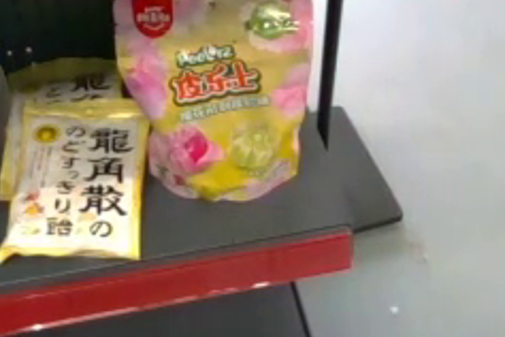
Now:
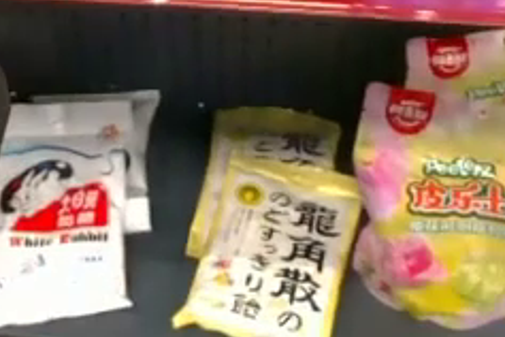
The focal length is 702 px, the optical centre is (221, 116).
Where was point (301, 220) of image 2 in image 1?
[97, 145]
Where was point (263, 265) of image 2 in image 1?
[68, 189]
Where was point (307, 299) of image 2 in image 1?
[113, 207]
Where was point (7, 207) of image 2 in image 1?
out of view
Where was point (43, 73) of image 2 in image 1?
out of view
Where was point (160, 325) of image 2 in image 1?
out of view
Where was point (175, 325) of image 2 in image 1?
out of view
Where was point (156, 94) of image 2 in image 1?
out of view
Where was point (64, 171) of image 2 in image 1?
out of view
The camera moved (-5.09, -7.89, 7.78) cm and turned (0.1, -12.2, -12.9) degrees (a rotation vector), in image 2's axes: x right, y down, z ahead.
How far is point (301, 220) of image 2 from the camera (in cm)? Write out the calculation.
Same point in image 1: (97, 145)
Lens distortion: small
Without the rotation = (97, 145) rotated by (-0.1, 12.2, 12.9) degrees = (243, 134)
Disparity in y = 134 − 220 = -86 px
Pixels from centre = 134 − 116 = 18 px
Depth = (focal length × move down − pixels from centre × move ahead) ÷ disparity = (702 × (-7.89) − 18 × 7.78) ÷ (-86) = (-5538.78 − 140.04) ÷ (-86) = -5678.82 ÷ (-86) = 66.0 cm
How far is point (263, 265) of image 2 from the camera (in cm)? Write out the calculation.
Same point in image 1: (68, 189)
Lens distortion: small
Without the rotation = (68, 189) rotated by (-0.1, 12.2, 12.9) degrees = (206, 170)
Disparity in y = 170 − 265 = -95 px
Pixels from centre = 170 − 116 = 54 px
Depth = (focal length × move down − pixels from centre × move ahead) ÷ disparity = (702 × (-7.89) − 54 × 7.78) ÷ (-95) = (-5538.78 − 420.12) ÷ (-95) = -5958.9 ÷ (-95) = 62.7 cm
